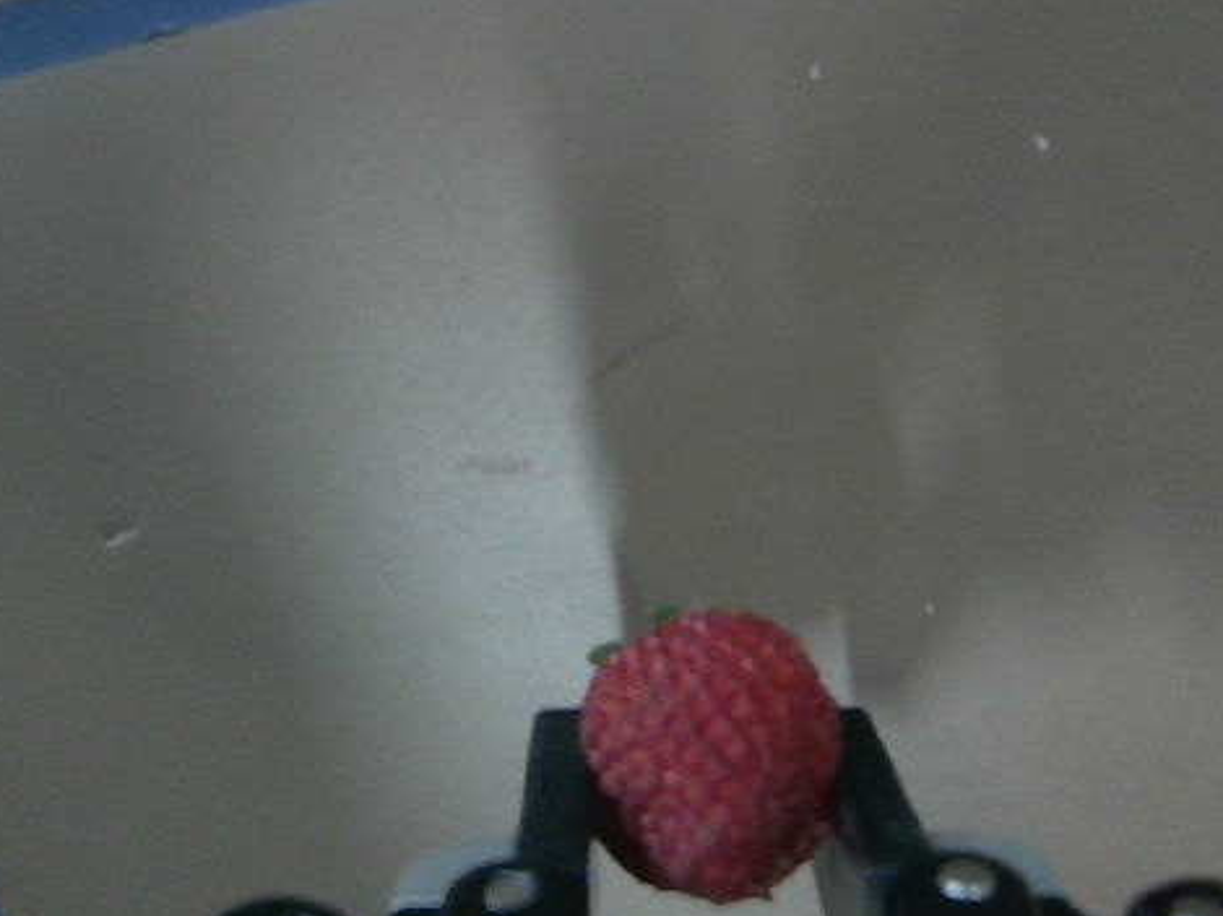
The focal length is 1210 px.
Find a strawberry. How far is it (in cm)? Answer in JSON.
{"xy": [714, 742], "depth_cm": 13.4}
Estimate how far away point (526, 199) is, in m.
0.157
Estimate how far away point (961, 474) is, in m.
0.157
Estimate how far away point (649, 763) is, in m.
0.135
